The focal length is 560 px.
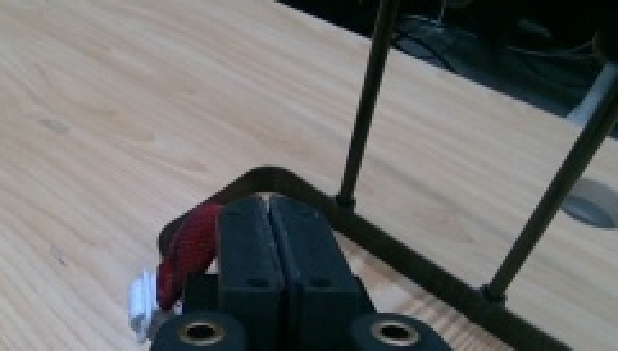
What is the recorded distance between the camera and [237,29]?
517mm

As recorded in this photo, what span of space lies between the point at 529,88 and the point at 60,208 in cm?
164.5

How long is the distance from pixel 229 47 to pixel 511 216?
267 mm

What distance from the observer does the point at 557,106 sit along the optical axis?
169.7 centimetres

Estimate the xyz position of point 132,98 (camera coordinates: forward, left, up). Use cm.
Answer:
(41.8, 13.6, 5.9)

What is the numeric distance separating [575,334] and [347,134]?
0.632 ft

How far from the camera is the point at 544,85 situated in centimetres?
176.8

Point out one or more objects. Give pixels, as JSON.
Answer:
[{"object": "red strap", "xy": [193, 236]}]

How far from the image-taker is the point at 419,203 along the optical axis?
1.225ft

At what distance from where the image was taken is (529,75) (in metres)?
1.81

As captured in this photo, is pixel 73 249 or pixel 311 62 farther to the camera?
pixel 311 62

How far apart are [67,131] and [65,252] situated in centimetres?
11.4

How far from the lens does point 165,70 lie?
45.3 cm

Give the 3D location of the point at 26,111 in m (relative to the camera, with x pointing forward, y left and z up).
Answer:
(0.391, 0.209, 0.049)

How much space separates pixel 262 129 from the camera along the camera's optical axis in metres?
0.41

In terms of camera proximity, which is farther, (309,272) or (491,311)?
(491,311)

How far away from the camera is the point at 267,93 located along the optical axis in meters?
0.45

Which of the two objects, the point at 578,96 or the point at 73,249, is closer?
the point at 73,249
